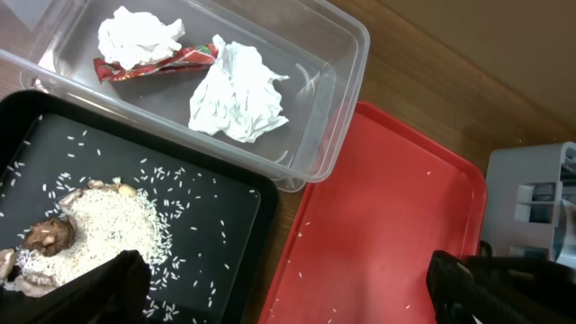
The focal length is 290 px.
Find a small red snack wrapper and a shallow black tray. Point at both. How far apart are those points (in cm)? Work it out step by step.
Small red snack wrapper: at (193, 58), depth ≈ 32.4 cm
Shallow black tray: at (238, 201), depth ≈ 34.7 cm
Difference in the image plane ≈ 16.8 cm
Depth difference = 34.7 - 32.4 = 2.3 cm
Total distance = sqrt(difference in the image plane^2 + depth difference^2) = sqrt(16.8^2 + 2.3^2) = 17.0 cm
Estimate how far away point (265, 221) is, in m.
0.338
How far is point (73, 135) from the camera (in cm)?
29.8
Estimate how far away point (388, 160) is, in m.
0.426
